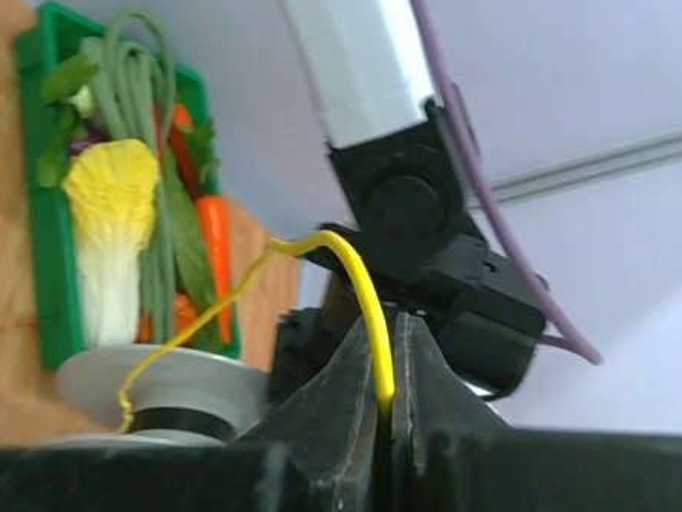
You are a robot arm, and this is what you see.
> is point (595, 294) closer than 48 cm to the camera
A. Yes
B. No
B. No
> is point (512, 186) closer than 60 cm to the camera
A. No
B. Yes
A. No
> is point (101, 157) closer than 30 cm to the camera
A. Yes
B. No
B. No
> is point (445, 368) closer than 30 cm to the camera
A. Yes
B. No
A. Yes
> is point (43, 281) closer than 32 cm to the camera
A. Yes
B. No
B. No
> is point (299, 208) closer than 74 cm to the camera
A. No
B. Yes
A. No
